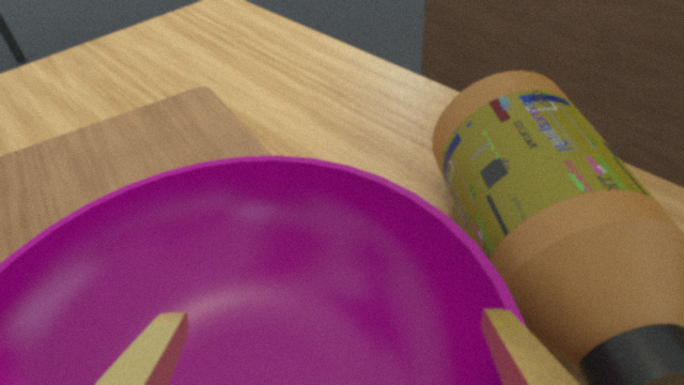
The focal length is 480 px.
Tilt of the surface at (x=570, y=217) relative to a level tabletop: 24°
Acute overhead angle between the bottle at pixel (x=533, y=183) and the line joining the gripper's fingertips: 84°
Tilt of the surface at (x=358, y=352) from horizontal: 5°
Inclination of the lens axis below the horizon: 43°
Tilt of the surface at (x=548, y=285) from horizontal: 62°
